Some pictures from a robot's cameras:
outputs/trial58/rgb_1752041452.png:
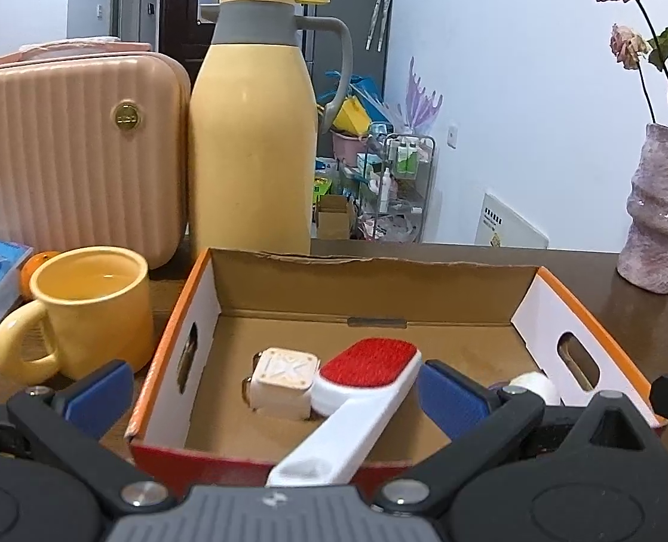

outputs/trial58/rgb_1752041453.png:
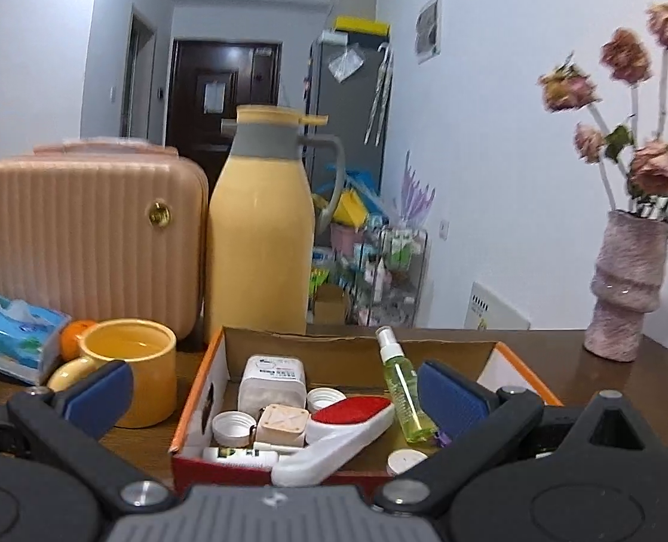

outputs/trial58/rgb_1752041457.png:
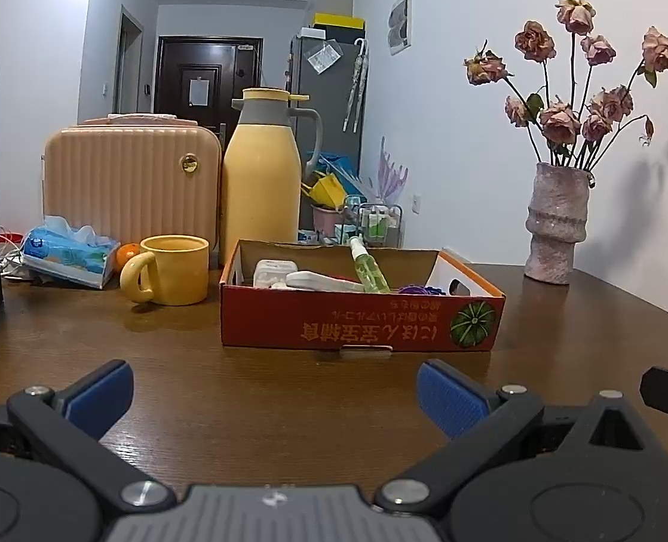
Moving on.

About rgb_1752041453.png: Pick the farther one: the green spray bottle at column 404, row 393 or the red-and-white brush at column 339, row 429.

The green spray bottle

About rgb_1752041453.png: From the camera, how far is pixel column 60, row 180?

17.7 inches

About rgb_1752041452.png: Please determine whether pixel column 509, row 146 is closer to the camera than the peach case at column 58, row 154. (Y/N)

N

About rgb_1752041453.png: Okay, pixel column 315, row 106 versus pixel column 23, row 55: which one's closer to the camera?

Pixel column 23, row 55

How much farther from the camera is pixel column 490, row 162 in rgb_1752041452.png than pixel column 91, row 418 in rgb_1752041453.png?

56.3 inches

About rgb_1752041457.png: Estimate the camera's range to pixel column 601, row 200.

37.5 inches

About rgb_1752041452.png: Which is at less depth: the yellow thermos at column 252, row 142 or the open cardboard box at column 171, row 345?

The open cardboard box

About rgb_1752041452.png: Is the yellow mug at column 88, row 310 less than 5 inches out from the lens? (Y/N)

N

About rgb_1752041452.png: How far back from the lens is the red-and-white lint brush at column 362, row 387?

9.7 inches

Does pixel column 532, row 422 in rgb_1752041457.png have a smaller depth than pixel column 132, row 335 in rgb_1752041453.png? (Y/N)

Y

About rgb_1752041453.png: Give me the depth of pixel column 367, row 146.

120.5 inches

